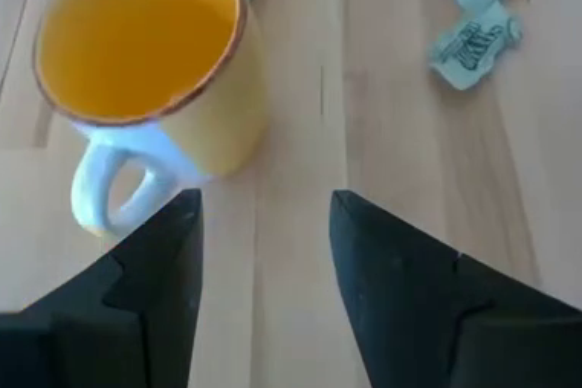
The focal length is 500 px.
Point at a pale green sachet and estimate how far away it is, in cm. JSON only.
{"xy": [465, 52], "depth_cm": 25.2}
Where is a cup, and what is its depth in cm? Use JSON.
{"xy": [148, 57], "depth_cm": 23.2}
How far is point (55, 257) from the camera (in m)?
0.268
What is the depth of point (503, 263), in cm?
21.3
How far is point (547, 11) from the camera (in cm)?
25.4
